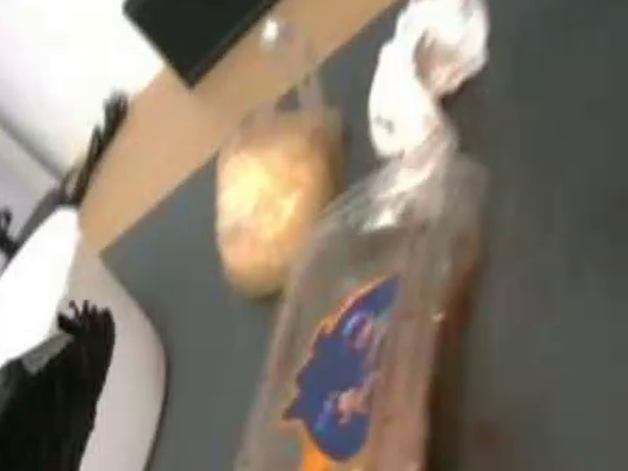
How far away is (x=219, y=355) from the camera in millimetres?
435

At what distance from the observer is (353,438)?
247 mm

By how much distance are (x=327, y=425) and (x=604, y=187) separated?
12.8 centimetres

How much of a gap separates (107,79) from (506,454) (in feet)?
2.83

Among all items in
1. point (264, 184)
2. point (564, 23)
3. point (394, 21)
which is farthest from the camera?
point (394, 21)

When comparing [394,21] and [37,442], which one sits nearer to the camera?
[37,442]

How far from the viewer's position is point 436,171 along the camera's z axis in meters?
0.32

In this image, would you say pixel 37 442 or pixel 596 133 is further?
pixel 596 133

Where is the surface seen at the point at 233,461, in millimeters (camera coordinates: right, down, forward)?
(-44, 93, 366)

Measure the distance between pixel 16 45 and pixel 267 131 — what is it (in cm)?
72.4

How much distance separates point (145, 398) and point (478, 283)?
0.788 feet

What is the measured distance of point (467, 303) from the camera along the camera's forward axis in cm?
28.9

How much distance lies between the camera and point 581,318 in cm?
24.2

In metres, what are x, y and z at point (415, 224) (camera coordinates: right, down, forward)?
(0.046, -0.003, 0.306)

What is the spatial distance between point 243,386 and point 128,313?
0.11 meters

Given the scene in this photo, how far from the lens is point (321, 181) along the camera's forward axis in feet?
1.30

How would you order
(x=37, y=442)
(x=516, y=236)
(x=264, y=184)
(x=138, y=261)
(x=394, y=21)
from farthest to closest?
(x=138, y=261)
(x=394, y=21)
(x=264, y=184)
(x=516, y=236)
(x=37, y=442)

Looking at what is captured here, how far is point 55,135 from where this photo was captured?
1089 mm

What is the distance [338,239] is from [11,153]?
0.90 metres

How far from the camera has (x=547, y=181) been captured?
28.8 centimetres

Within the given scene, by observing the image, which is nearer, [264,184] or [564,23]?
[564,23]

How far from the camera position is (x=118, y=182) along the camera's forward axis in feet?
2.77

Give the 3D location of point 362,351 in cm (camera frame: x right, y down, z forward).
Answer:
(1.9, 3.5, 26.9)
